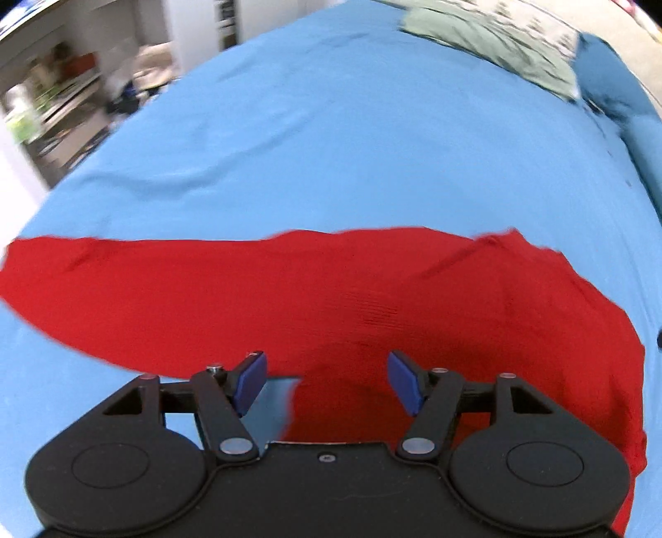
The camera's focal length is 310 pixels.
**Question:** Give a pixel on the red garment, and its distance along the optical axis in m.
**Answer:** [289, 289], 0.256 metres

**Question:** Give a pixel on the blue bedsheet, and its distance along the optical axis in m.
**Answer:** [331, 145], 0.359 metres

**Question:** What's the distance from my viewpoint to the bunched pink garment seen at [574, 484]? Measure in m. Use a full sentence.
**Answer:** This image doesn't seem to have a bunched pink garment in it.

**Question:** I'd like to know the distance between the spot at pixel [160, 335] and the spot at pixel [302, 128]. Measure in m. Use a full sentence.
**Answer:** Taking depth into account, the spot at pixel [160, 335] and the spot at pixel [302, 128] are 0.310 metres apart.

